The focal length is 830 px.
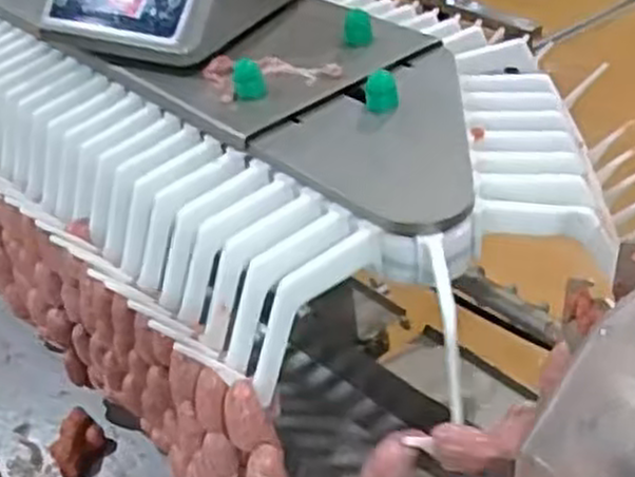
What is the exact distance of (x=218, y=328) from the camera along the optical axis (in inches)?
28.95

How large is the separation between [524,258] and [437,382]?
274 mm

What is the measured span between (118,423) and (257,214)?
50.6 centimetres

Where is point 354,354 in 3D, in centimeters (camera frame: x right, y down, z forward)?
(5.0, 15.5, 110.0)

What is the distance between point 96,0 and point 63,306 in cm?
36.4

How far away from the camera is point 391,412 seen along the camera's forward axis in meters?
1.05

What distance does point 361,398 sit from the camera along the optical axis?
1.08m

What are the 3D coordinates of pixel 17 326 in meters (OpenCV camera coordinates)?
(-0.470, 0.139, 1.302)

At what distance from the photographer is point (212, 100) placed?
886 mm

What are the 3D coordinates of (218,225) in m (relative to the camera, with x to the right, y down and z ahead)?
(-0.088, -0.011, 0.750)

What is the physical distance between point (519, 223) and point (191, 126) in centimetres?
37.1

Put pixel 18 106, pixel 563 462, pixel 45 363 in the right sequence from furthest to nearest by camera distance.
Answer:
pixel 45 363
pixel 18 106
pixel 563 462

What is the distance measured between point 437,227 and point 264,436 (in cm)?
22.7

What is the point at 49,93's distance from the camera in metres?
1.03

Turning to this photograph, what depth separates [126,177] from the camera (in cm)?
83.5

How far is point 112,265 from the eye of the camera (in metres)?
0.86

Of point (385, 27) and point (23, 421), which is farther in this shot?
point (23, 421)

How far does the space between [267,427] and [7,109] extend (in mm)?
591

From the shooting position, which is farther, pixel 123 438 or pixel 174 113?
pixel 123 438

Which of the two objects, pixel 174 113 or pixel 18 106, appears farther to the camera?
pixel 18 106

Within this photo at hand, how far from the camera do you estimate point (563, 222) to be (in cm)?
69.3

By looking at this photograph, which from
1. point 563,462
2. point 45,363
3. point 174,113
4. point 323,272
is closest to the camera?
point 563,462

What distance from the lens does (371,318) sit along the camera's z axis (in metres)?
1.21
